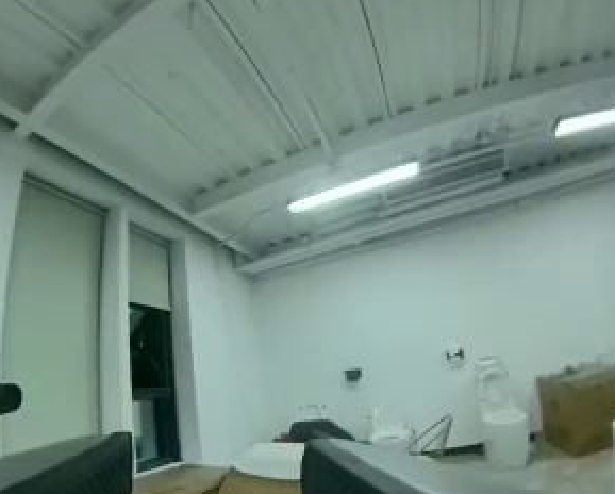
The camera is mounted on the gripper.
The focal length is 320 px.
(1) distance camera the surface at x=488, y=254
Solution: about 3.66 metres
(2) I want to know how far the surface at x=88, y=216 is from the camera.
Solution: about 2.17 metres
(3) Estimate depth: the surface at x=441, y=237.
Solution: about 3.89 metres
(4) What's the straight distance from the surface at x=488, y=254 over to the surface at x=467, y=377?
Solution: about 1.39 metres
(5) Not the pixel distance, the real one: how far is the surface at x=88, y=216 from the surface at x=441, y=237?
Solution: about 3.76 metres
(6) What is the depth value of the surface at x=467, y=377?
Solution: about 3.35 metres
